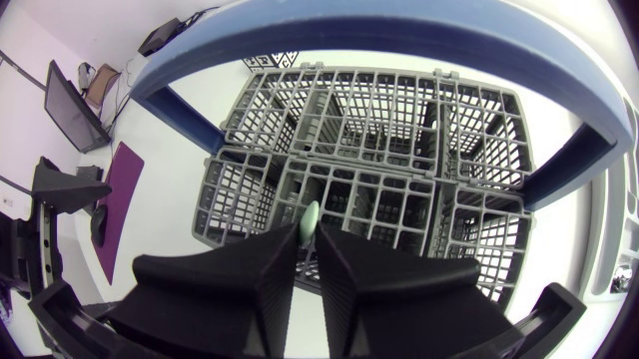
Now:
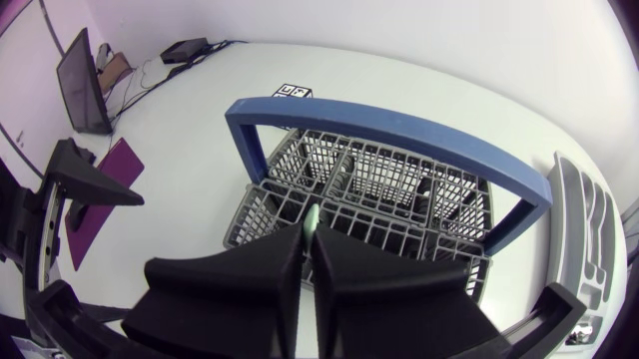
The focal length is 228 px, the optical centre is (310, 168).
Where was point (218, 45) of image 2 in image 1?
[190, 20]
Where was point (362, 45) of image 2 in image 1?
out of view
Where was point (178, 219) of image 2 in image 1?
[182, 205]
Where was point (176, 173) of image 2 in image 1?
[172, 157]
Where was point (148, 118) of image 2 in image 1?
[139, 113]
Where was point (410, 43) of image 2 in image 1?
out of view
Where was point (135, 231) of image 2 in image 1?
[148, 229]
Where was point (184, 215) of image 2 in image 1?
[186, 199]
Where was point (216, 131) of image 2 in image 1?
[201, 102]
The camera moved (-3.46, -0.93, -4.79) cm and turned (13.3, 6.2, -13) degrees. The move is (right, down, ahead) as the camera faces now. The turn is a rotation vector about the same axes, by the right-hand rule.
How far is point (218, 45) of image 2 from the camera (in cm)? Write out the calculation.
Same point in image 1: (190, 20)
Lens distortion: too large to triangulate
Depth by eye ~ 74.4 cm
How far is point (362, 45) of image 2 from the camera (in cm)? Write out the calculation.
Same point in image 1: out of view, so can't triangulate
Depth by eye ~ 55.8 cm
